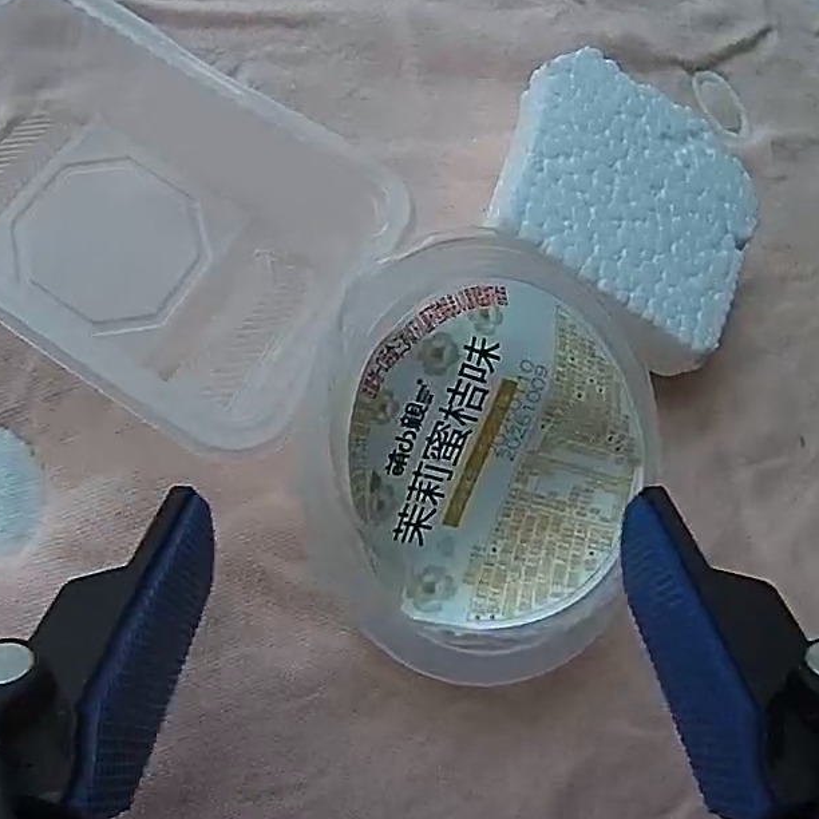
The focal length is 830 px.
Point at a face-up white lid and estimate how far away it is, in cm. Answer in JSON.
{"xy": [134, 209], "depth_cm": 15.0}
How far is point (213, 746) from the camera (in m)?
0.117
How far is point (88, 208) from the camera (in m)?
0.146
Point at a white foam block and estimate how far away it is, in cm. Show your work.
Position in the image: (617, 178)
Edges: (520, 103), (734, 294)
Span in pixels = √((734 − 520)² + (294 − 103)²) = 287 px
True span ≈ 6.4 cm
Distance from the camera = focal length × true span / span in pixels = 830 × 6.4 / 287 = 18.5 cm
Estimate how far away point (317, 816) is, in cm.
11.9
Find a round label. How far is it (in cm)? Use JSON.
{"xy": [491, 432], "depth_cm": 12.4}
